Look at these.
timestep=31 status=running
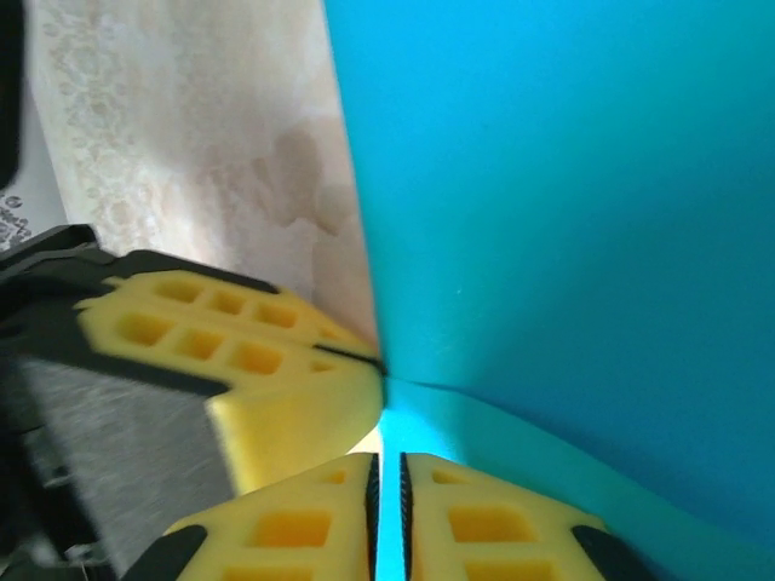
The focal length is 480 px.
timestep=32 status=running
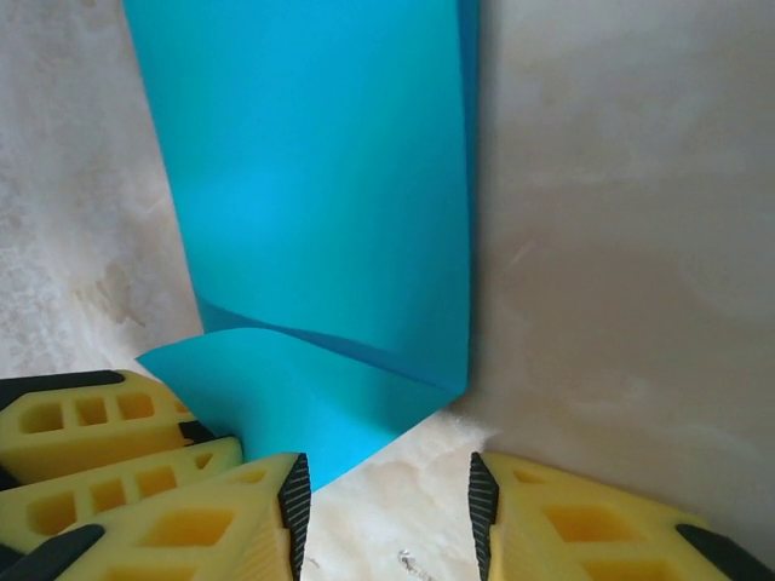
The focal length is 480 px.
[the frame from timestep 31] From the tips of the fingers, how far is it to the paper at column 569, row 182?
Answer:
Approx. 6.3 centimetres
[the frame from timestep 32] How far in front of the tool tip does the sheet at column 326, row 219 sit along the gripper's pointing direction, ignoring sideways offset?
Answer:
Approx. 2.9 centimetres
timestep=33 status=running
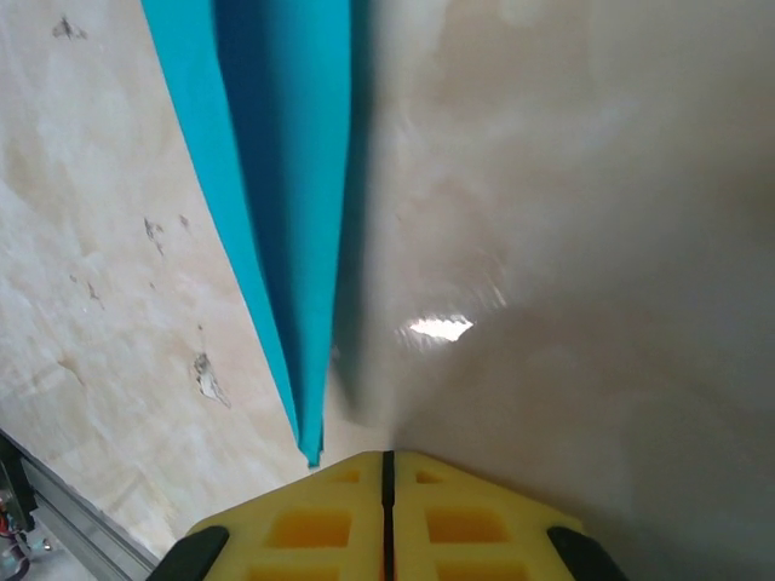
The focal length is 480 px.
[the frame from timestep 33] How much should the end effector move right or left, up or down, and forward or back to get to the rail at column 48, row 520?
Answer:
Left by 23.7 centimetres; down by 21.4 centimetres; forward by 16.1 centimetres
